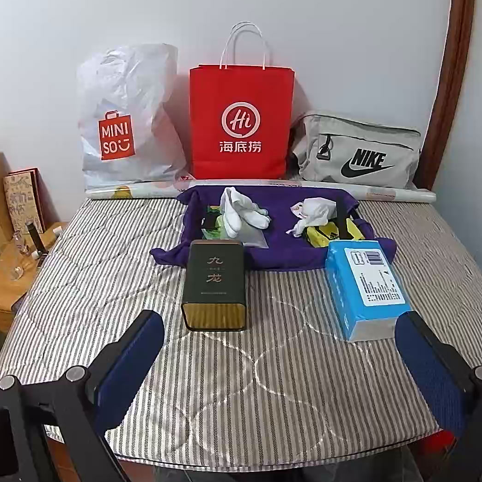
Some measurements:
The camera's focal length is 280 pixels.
For grasp planning: is the width of the dark tea tin at pixel 215,286 more than 3 cm?
Yes

In the wrist camera image, does the Miniso bag at pixel 127,120 need to be moved right or left to be at the dark tea tin at pixel 215,286?
Right

If the robot picked up the crumpled white cloth at pixel 312,212 and set it down at the dark tea tin at pixel 215,286, would the object move farther from the camera or closer to the camera?
Closer

Right or left? Which way must the blue tissue pack be moved for it to appear horizontally centred in the photo?
Left

